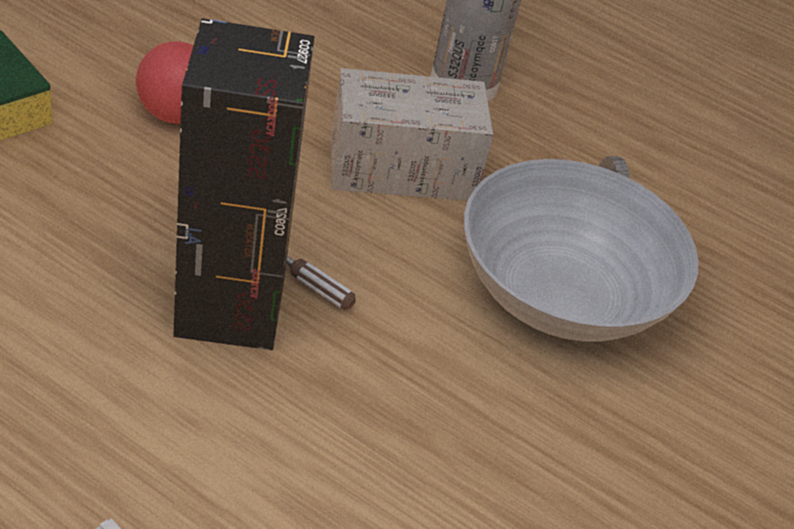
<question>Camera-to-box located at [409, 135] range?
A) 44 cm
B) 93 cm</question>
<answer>B) 93 cm</answer>
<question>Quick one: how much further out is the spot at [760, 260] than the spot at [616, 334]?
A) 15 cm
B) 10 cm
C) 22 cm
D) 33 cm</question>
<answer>A) 15 cm</answer>
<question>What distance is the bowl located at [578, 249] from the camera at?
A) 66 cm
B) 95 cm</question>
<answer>B) 95 cm</answer>
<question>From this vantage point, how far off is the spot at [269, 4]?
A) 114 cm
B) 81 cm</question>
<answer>A) 114 cm</answer>
